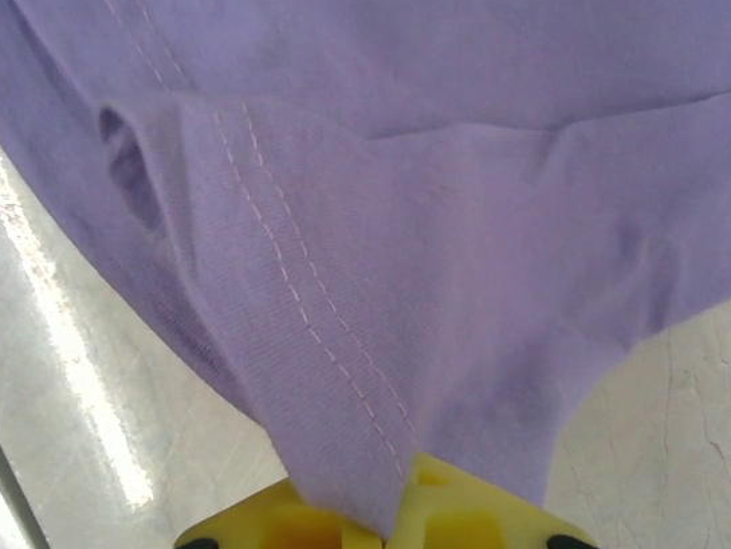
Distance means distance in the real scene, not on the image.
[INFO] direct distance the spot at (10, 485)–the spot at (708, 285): 10 in
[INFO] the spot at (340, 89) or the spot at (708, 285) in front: the spot at (340, 89)
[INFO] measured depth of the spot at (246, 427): 7 in
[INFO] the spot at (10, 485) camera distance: 6 in
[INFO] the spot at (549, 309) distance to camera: 7 in
